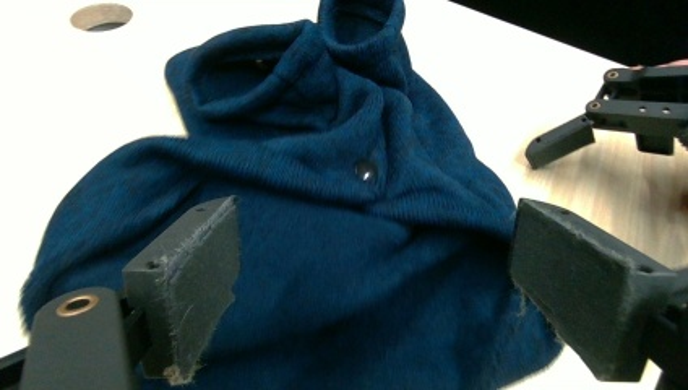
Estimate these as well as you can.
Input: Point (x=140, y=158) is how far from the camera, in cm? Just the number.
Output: 19.7
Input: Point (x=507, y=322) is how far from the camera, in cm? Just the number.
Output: 15.4
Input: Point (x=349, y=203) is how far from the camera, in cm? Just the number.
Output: 18.7
